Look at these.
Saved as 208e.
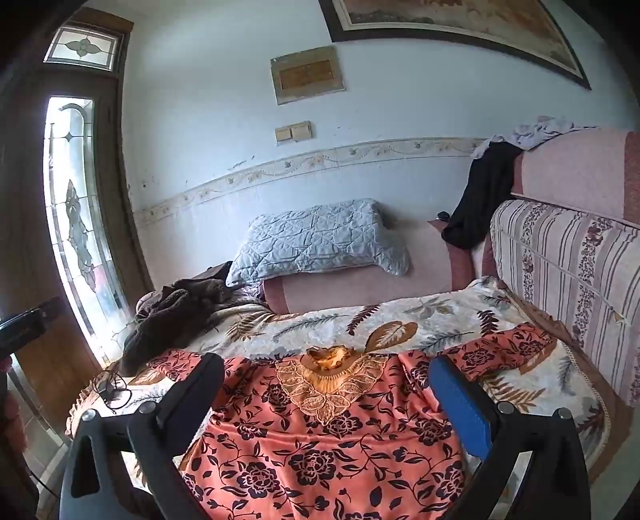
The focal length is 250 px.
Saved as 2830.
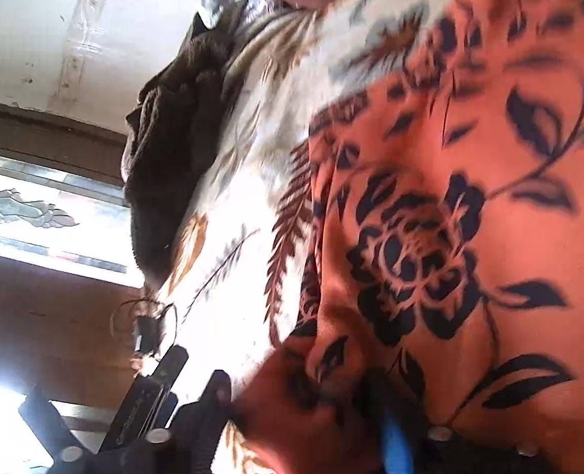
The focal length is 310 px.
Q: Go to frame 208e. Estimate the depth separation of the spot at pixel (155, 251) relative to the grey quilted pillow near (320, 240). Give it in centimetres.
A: 44.9 cm
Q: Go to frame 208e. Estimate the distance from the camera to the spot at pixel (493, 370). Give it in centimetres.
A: 38.3 cm
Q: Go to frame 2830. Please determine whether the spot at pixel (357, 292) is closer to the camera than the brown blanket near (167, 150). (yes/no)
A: yes
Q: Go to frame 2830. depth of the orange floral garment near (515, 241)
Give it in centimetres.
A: 7.6 cm
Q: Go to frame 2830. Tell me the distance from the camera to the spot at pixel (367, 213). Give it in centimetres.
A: 14.2 cm
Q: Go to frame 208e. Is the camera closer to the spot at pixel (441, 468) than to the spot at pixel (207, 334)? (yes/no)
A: yes
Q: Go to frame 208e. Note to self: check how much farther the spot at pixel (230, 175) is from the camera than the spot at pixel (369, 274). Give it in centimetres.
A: 22.5 cm
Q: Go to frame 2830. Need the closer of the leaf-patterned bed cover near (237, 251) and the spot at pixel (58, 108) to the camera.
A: the leaf-patterned bed cover near (237, 251)
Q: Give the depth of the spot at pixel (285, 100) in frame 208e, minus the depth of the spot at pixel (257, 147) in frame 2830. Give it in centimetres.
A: 55.4 cm
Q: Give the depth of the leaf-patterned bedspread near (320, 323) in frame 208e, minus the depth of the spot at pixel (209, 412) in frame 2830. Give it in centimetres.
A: 68.7 cm
